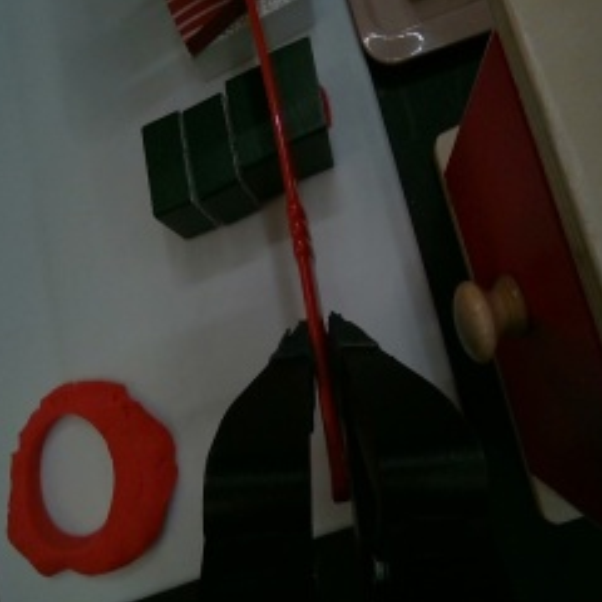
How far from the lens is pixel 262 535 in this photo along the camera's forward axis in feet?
0.236

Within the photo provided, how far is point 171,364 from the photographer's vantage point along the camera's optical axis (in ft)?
0.744

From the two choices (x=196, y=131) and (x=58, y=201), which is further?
(x=58, y=201)

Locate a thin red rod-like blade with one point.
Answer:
(287, 166)

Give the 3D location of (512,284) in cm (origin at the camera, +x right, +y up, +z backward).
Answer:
(7.7, 0.4, -14.1)

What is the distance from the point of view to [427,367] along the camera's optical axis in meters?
0.202

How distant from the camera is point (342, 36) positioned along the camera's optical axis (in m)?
0.229

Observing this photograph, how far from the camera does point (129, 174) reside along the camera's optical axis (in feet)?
0.803

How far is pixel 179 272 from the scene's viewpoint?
0.761 feet

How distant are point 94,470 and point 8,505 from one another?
5.2 cm

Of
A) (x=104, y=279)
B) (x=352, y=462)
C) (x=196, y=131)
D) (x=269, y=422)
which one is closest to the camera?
(x=269, y=422)

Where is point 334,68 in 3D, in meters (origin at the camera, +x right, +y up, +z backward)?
(0.020, 0.101, -0.228)

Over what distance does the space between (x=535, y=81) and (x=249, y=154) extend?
12.3 cm

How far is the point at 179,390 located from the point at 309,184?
0.115m

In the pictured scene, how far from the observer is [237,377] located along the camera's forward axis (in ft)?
0.719

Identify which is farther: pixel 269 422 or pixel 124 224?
pixel 124 224

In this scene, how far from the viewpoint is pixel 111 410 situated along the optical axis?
8.79 inches

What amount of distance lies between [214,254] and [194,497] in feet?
0.335
